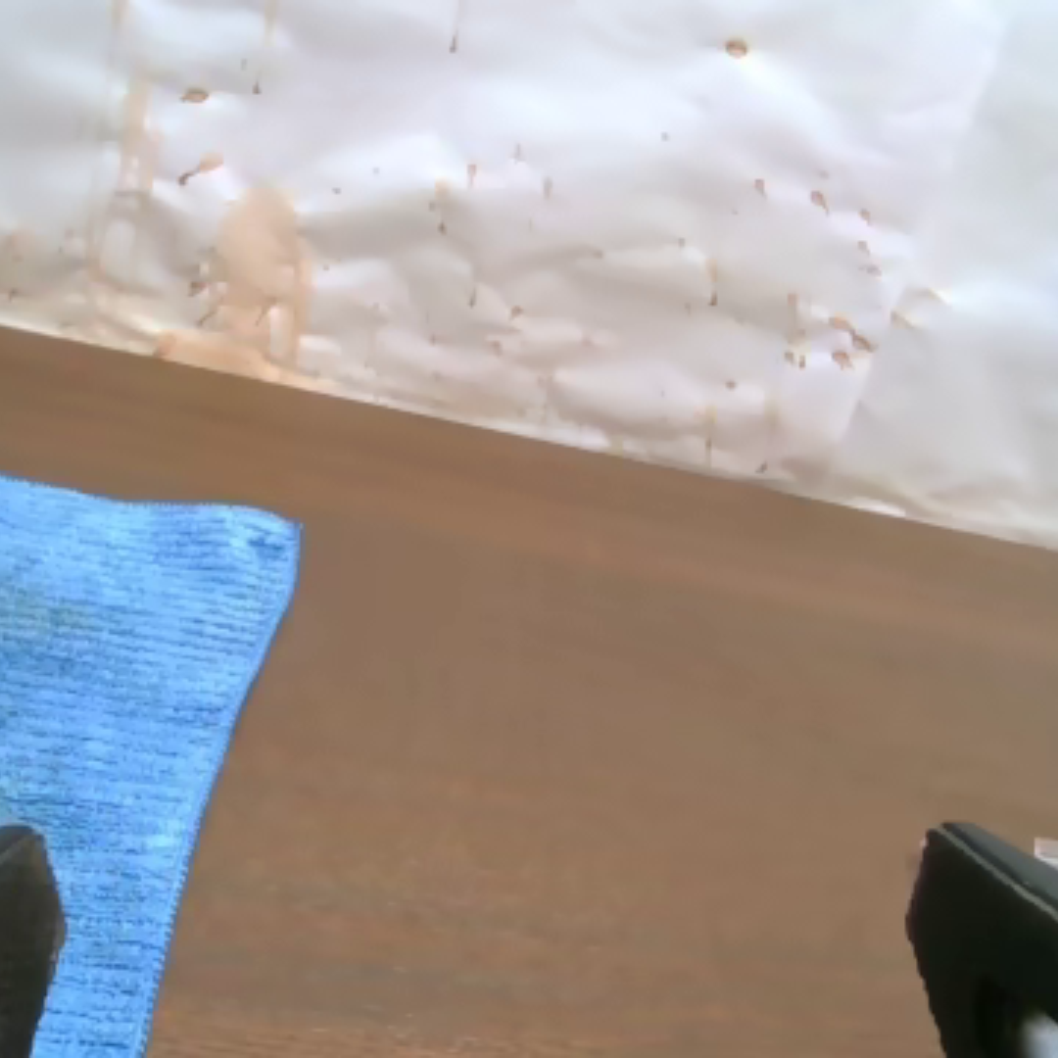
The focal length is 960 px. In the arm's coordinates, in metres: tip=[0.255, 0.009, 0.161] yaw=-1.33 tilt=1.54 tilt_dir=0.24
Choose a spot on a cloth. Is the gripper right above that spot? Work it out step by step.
Cloth: pixel (42, 677)
Spot straight below the gripper: below the picture
Error right in the picture ≈ -0.127 m
Error up in the picture ≈ 0.192 m
Picture right, in the arm's axes = (cos(yaw), sin(yaw)) = (cos(-1.33), sin(-1.33)) = (0.238, -0.971)
Picture up, in the arm's axes = (-sin(yaw), cos(yaw)) = (0.971, 0.238)
Move = error right × picture right + error up × picture up = -0.127 × (0.238, -0.971) + 0.192 × (0.971, 0.238) = (0.156, 0.169) m
New position = tip + move = (0.255, 0.009) + (0.156, 0.169) = (0.411, 0.178) m
Length of the move = √(0.156² + 0.169²) = 0.230 m
Lined up (within 0.02 m)? 0.230 ≥ 0.02, so no
